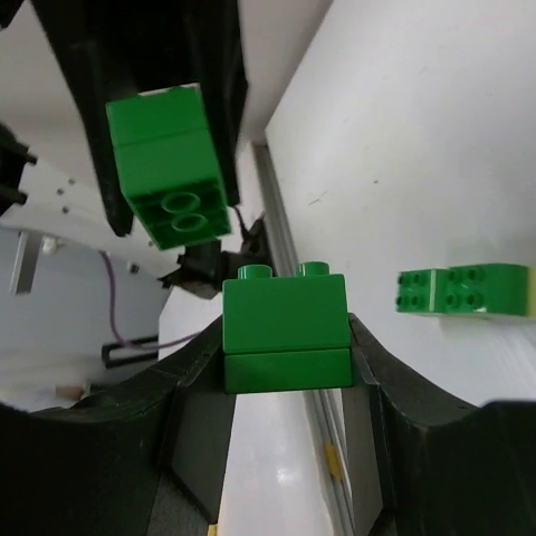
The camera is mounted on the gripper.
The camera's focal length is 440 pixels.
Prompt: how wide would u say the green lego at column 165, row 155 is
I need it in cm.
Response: 3.2 cm

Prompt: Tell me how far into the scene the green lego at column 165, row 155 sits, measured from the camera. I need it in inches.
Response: 5.8 in

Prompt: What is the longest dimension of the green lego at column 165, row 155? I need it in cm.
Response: 5.5 cm

